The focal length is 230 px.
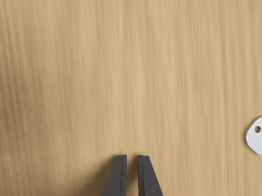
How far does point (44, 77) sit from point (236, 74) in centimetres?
10.4

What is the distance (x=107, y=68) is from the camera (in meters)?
0.120

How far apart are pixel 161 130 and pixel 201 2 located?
0.073 metres

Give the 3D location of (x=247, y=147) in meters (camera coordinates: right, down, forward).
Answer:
(0.068, 0.029, 0.130)

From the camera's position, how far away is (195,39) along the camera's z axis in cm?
12.3

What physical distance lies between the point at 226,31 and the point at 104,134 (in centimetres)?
8.8

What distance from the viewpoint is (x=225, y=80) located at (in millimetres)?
126

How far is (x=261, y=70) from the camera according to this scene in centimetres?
12.7

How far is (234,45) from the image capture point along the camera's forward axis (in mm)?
125

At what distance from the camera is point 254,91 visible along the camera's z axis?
12.8 cm

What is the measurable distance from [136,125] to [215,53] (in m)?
0.059

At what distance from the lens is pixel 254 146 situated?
0.128 meters

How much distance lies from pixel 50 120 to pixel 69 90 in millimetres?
19

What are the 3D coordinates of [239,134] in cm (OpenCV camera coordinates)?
(6.2, 2.1, 12.9)

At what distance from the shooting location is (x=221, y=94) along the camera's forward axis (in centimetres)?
12.6

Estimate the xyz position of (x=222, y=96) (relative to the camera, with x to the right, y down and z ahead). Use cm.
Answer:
(5.2, -0.1, 12.7)

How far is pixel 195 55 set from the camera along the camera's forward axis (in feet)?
0.405
